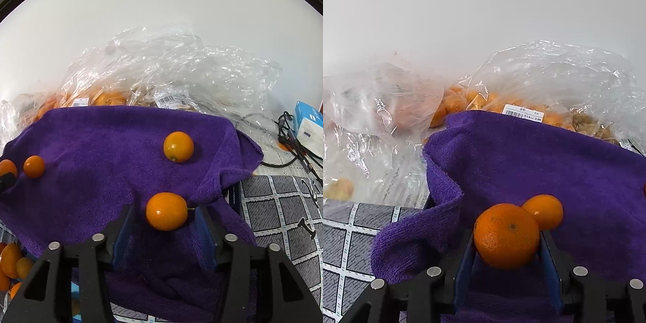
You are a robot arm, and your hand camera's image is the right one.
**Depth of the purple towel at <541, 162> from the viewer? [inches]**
Its depth is about 9 inches.

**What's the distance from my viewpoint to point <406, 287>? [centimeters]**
Roughly 7 centimeters.

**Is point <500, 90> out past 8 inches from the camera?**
Yes

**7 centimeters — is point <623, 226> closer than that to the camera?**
No

